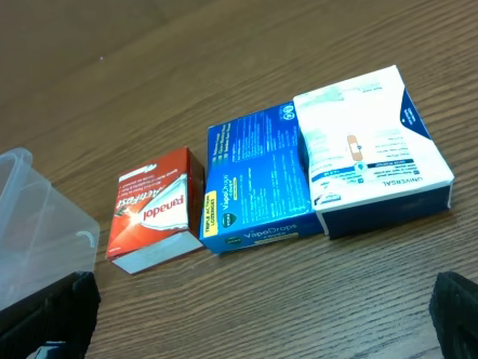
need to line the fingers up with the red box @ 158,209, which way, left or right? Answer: left
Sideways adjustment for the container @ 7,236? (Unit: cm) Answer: left by 15.4 cm
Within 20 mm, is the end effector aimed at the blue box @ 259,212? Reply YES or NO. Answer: NO
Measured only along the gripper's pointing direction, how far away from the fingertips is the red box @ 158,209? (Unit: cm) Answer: 14.9 cm
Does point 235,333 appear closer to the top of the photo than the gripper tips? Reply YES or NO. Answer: NO
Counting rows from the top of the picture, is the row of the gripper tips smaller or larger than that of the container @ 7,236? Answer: larger
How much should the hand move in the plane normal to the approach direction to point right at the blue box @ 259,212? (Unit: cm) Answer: left by 0.1 cm / down by 5.1 cm
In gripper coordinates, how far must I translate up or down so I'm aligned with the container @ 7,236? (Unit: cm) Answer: down by 5.7 cm
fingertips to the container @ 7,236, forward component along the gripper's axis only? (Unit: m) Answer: 0.101 m
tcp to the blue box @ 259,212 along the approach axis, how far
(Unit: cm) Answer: 12.0 cm
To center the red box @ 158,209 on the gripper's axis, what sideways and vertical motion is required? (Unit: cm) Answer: left by 7.6 cm / down by 6.8 cm
